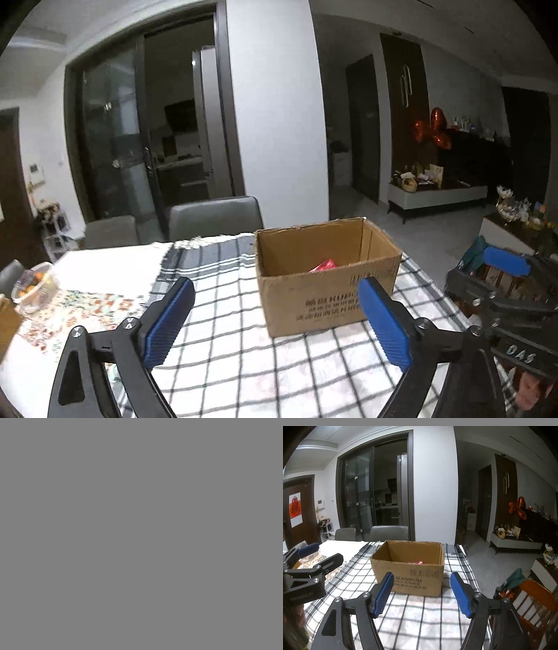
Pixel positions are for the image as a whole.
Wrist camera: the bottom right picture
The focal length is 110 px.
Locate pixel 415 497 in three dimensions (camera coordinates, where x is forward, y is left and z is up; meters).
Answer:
(1.335, 0.088, 0.641)

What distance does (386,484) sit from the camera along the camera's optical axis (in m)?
3.187

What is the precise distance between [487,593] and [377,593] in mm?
1467

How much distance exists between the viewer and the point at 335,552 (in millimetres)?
664

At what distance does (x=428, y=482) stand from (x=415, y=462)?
34.9 centimetres

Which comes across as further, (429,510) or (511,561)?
(511,561)

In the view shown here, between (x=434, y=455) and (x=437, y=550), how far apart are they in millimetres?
1361

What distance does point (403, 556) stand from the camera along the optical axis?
45.7 cm

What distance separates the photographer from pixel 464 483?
298.7 cm

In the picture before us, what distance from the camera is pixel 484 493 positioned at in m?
2.401

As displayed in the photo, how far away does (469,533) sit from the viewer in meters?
3.108

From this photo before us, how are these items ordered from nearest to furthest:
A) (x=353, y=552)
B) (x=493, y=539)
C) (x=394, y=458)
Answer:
(x=353, y=552) → (x=493, y=539) → (x=394, y=458)

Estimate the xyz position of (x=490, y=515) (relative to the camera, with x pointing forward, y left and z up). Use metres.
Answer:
(2.222, -1.731, 0.741)

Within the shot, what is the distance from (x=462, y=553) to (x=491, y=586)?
1067 mm

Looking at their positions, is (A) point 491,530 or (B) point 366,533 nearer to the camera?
(B) point 366,533

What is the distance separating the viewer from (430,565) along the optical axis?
282 mm

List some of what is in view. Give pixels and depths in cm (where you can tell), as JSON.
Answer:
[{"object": "open brown cardboard box", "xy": [417, 580], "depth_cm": 31.6}, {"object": "black-and-white checked tablecloth", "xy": [413, 618], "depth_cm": 27.1}, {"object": "orange wooden chair", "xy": [535, 600]}]

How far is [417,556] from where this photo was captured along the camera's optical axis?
0.447 meters
